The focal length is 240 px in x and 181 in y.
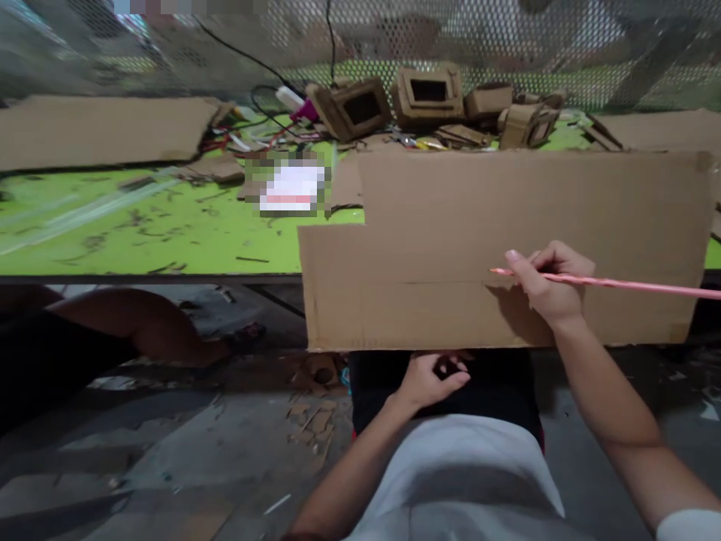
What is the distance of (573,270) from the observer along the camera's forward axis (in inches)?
6.31

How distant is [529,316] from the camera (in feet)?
0.764

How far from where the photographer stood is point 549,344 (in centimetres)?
23.1

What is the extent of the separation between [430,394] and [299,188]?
0.452 meters

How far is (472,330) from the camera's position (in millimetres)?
255

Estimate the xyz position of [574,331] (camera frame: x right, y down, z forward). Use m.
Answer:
(0.203, 0.079, 0.181)

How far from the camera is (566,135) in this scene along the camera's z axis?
1.402 feet

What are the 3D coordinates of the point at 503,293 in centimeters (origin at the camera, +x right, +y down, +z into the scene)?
(15.8, 3.4, 23.6)

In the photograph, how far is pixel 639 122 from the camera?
0.364 metres

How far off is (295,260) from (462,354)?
26.8 centimetres

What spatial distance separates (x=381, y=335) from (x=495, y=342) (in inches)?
5.36

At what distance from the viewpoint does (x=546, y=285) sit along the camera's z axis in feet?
0.548

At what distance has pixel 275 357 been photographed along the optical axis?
1161 millimetres

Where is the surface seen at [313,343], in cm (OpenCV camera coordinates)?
(-4.9, 11.3, 31.0)

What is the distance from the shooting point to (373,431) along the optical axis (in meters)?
0.302
